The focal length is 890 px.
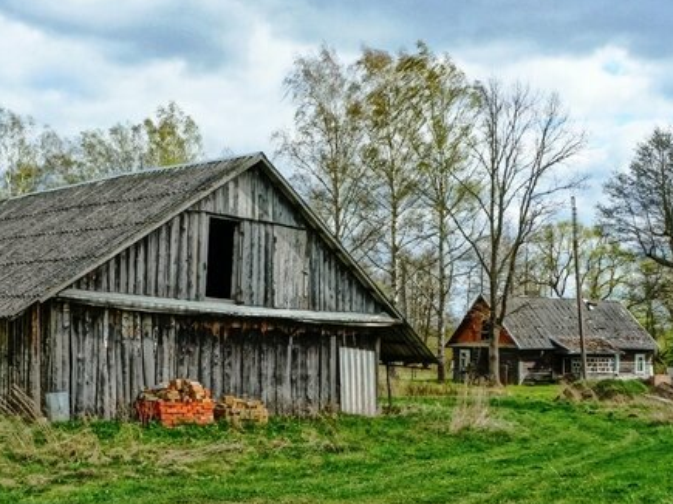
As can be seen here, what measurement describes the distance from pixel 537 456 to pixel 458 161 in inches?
948

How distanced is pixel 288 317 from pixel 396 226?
56.1 feet

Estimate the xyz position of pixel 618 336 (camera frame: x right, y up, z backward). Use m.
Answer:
(16.39, -4.91, -52.47)

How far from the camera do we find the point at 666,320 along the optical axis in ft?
191

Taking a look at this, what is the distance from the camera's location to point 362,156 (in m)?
36.2

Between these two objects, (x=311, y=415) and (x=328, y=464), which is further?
(x=311, y=415)

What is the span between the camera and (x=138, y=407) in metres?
17.2

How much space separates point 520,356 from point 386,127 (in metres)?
18.0

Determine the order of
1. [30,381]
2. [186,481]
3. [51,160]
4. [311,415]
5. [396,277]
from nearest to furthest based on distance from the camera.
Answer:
[186,481] → [30,381] → [311,415] → [396,277] → [51,160]

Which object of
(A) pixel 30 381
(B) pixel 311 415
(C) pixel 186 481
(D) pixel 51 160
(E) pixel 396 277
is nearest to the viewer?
(C) pixel 186 481

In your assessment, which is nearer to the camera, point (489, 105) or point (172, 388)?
point (172, 388)

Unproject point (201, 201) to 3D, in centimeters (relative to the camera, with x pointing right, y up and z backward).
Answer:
(-294, 110, -1941)

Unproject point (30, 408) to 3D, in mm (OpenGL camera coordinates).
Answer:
(-5648, -2893, -16351)

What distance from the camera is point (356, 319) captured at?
2199cm

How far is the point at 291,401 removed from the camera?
20.7 metres

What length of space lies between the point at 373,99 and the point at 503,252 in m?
21.5

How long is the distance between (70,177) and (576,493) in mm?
38066

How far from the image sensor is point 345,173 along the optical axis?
119 feet

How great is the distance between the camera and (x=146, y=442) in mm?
14540

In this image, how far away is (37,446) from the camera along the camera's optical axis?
13422 millimetres

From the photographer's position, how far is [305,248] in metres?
21.6

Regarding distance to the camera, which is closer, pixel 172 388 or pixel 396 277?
pixel 172 388

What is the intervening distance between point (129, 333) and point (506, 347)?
33.4 m
